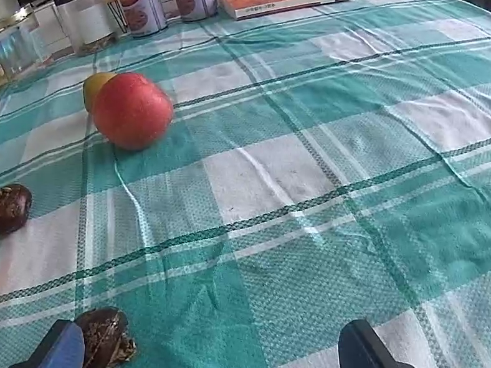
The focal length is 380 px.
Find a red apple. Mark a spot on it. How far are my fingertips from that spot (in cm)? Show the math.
Where the fingertips would meet: at (212, 327), depth ≈ 12.9 cm
Red apple: at (132, 113), depth ≈ 28.7 cm
Forward = object depth − fingertip depth = 28.7 − 12.9 = 15.8 cm
Right of the fingertips ≈ -6.1 cm
Down from the fingertips ≈ -12.2 cm
Distance = √(forward² + right² + down²) = √(15.8² + (-6.1)² + (-12.2)²) = 20.9 cm
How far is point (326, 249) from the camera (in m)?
0.205
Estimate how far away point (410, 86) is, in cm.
30.8
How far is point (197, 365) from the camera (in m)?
0.176
